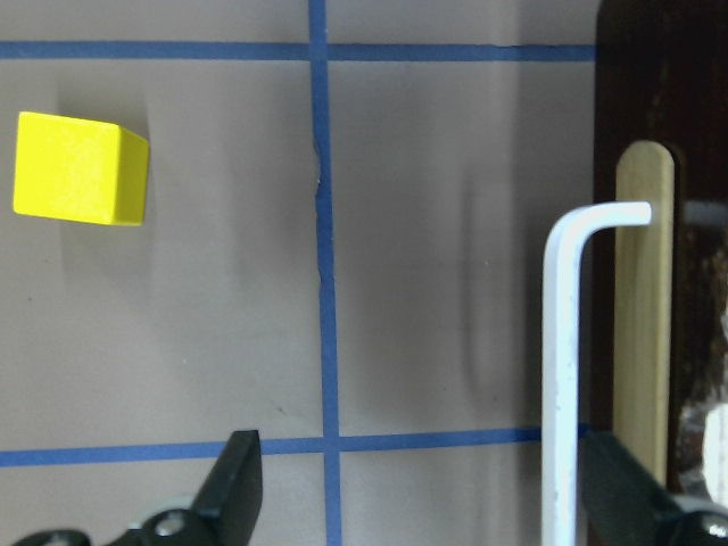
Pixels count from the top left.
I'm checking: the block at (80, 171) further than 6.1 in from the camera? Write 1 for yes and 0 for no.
1

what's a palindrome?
It's a word or phrase that reads the same forwards and backwards, like "level".

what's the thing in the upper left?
a yellow block

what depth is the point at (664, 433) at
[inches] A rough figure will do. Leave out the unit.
8

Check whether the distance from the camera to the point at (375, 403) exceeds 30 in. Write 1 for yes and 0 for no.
0

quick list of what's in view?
yellow block, white bent handle, wooden strip, blue grid lines, gripper fingers

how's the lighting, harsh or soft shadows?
fairly soft, diffuse shadows

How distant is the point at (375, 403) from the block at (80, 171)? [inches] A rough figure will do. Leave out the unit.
8

